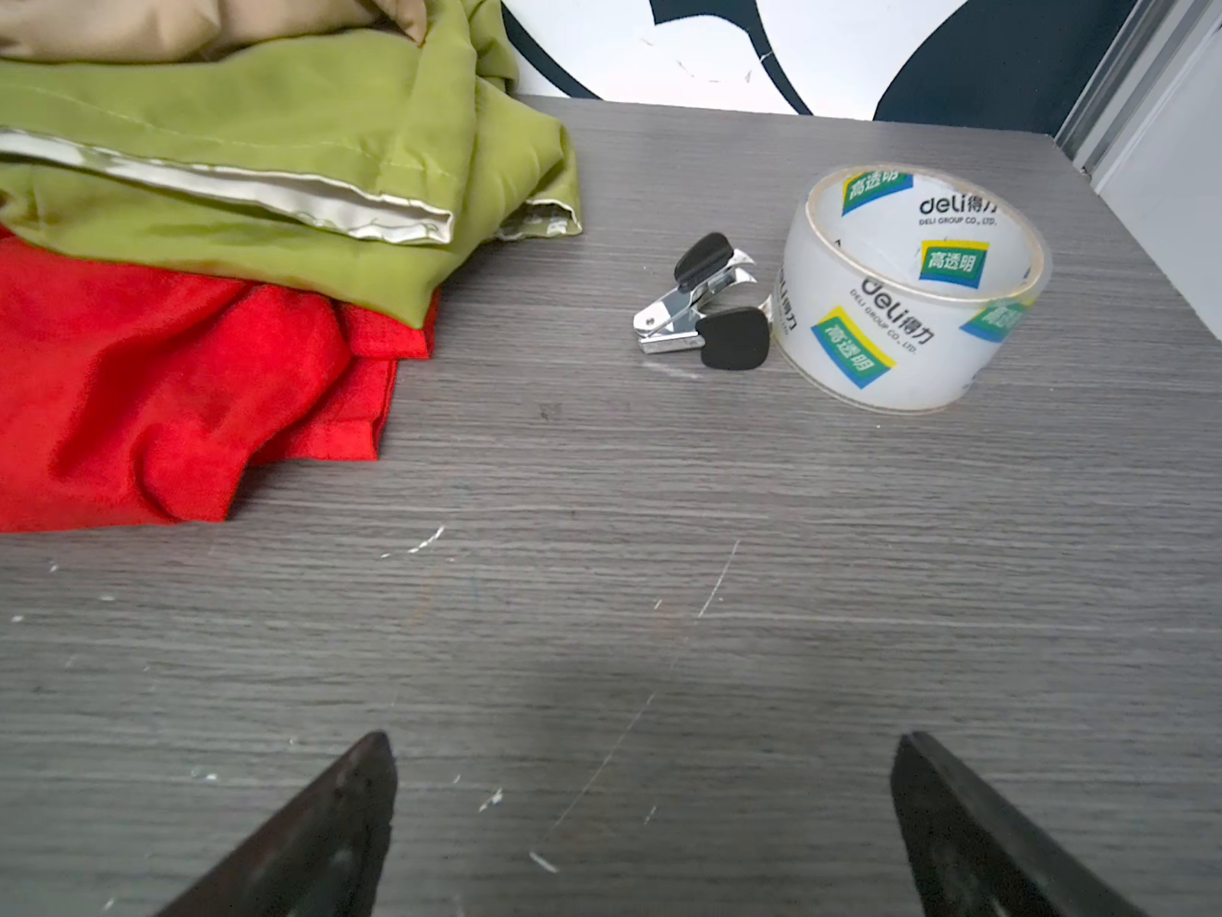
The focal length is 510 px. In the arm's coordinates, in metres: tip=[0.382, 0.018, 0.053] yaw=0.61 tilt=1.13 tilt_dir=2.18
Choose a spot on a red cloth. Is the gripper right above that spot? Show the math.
Red cloth: pixel (129, 377)
Going straight down, the gripper lands at: (643, 791)
Gap right in the image ~ -0.157 m
Gap up in the image ~ 0.097 m
Image right, in the arm's axes = (cos(yaw), sin(yaw)) = (cos(0.61), sin(0.61)) = (0.820, 0.573)
Image up, in the arm's axes = (-sin(yaw), cos(yaw)) = (-0.573, 0.820)
Move = gap right * image right + gap up * image up = -0.157 * (0.820, 0.573) + 0.097 * (-0.573, 0.820) = (-0.184, -0.010) m
Target = tip + move = (0.382, 0.018) + (-0.184, -0.010) = (0.198, 0.008) m
Distance to move = sqrt((-0.184)**2 + (-0.010)**2) = 0.184 m
Lined up (within 0.02 m)? 0.184 >= 0.02, so no
